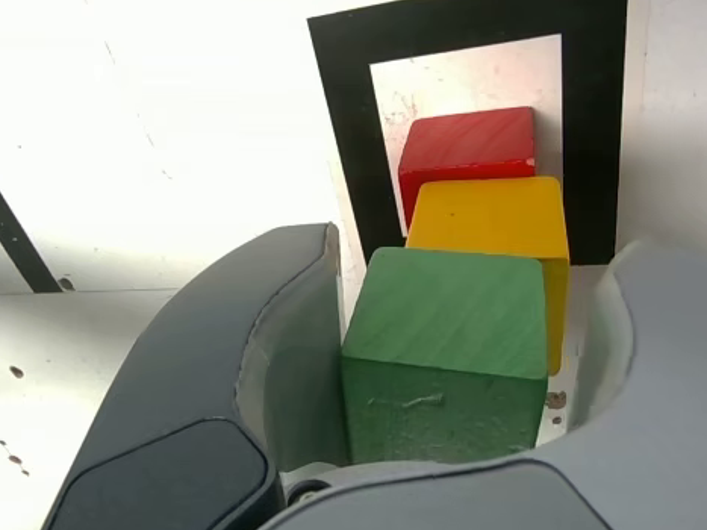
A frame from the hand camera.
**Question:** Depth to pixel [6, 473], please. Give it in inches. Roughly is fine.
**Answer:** Depth: 18 in.

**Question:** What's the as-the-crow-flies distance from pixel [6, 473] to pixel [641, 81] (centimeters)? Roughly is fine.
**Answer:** 51 cm or so.

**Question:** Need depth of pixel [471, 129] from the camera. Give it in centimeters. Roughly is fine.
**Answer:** Around 20 cm.

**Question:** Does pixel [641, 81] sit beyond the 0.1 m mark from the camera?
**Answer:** yes

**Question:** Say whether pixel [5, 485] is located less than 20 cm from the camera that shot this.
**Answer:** no

